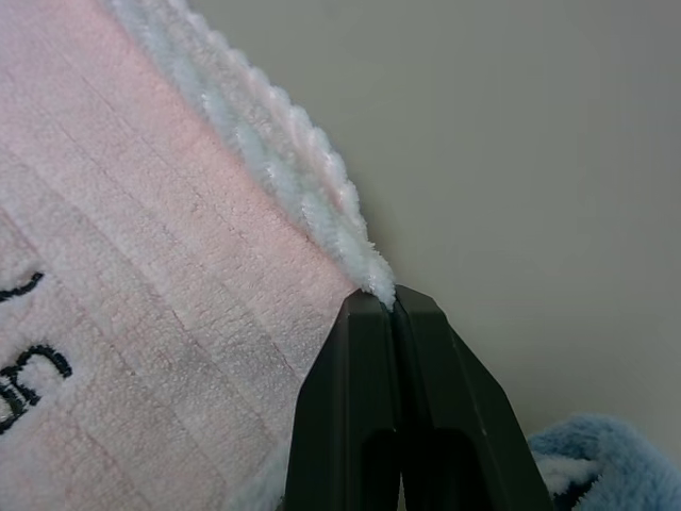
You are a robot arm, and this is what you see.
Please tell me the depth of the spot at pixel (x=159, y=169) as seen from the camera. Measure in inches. about 4.1 in
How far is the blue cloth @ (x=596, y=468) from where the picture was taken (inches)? about 3.0 in
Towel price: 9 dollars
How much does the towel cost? The towel costs 9 dollars.
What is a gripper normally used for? It is used to grasp and hold objects.
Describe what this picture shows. A black gripper is holding the end of a white cord loop beside a soft pink cloth with dark stitching, with some fuzzy blue fabric in the lower right corner.
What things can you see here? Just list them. Pink cloth, white cord loop, black gripper, fuzzy blue fabric
